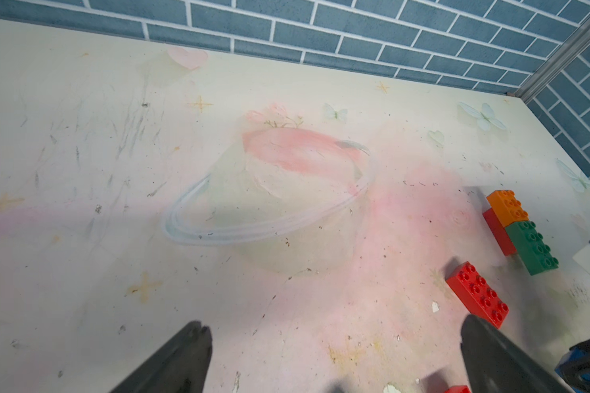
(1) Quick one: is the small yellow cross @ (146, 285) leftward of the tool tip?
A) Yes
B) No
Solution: A)
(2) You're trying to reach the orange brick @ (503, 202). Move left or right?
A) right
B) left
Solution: A)
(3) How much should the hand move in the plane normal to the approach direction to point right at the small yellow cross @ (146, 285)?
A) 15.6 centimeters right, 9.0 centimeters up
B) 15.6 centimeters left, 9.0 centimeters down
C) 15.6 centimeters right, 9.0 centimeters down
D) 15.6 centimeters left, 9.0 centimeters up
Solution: B)
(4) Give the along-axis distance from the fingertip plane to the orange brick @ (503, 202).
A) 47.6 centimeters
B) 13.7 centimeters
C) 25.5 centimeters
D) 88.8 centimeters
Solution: C)
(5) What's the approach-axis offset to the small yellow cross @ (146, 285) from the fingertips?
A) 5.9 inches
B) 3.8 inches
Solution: B)
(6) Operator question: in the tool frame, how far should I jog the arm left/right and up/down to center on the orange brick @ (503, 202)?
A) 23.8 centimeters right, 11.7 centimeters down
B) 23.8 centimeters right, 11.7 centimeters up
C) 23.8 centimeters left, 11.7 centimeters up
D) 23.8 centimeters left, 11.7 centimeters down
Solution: A)
